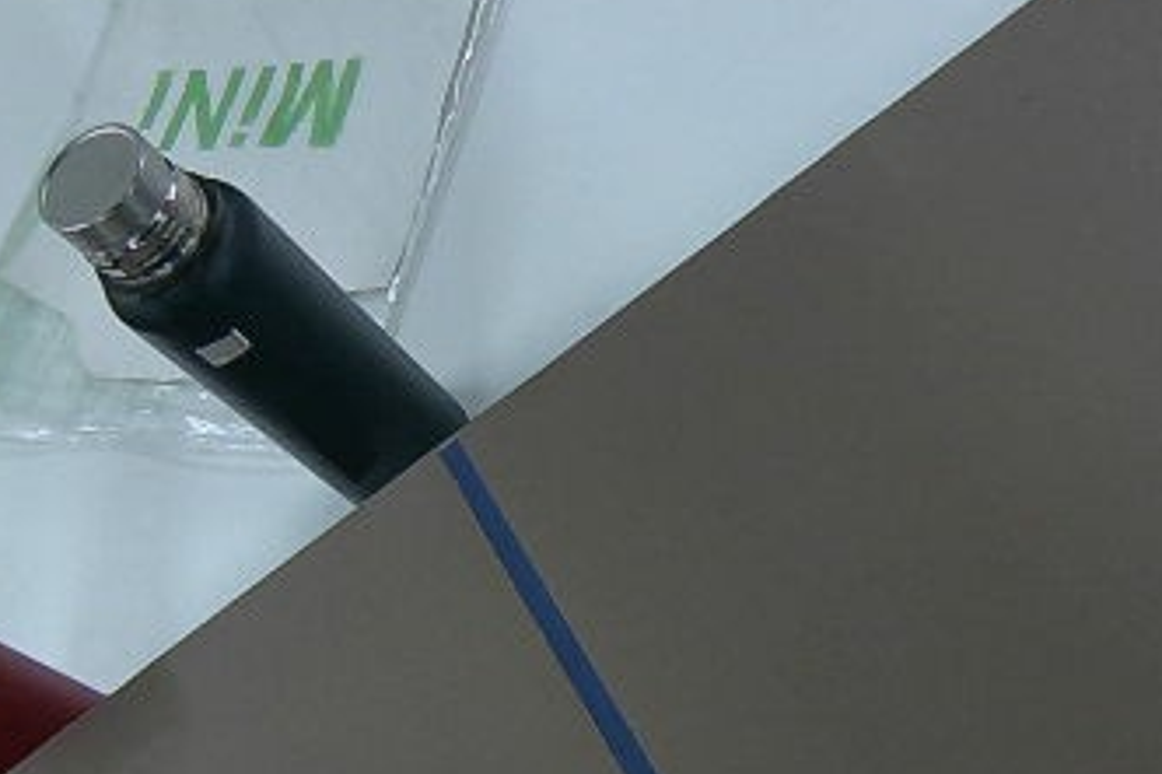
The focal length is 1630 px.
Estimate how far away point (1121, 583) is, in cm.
54.4
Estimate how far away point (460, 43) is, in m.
0.89
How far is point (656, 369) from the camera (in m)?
0.64
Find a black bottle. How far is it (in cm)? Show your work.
Pixel: (201, 271)
Edge pixels: (184, 368), (298, 249)
Size in the image = √((298 - 184)² + (368 - 249)²) = 165 px
Real size ≈ 6.6 cm
Distance from the camera = focal length · real size / size in the image = 1630 · 6.6 / 165 = 65.2 cm
